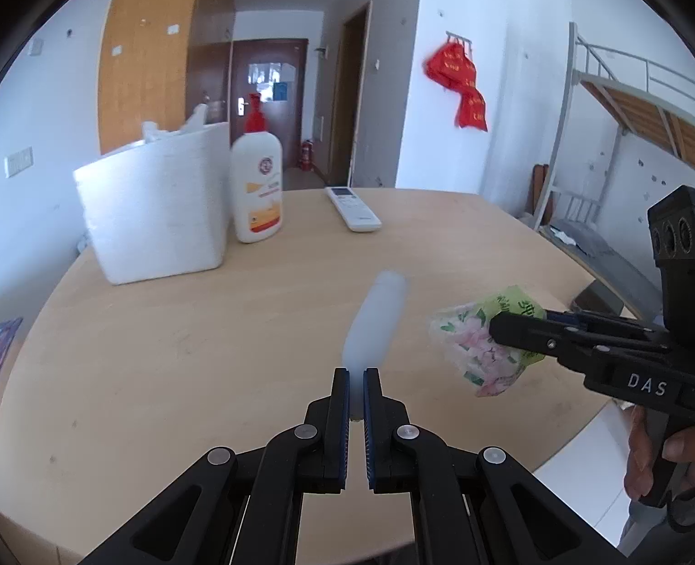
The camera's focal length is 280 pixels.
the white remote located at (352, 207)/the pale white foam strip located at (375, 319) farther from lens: The white remote.
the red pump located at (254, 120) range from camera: 11 inches.
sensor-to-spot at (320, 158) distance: 132 inches.
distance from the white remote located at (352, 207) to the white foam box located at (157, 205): 11 inches.
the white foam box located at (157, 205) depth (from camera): 9 inches.
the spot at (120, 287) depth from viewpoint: 11 inches.
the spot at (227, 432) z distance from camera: 6 inches.
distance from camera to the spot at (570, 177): 70 inches.
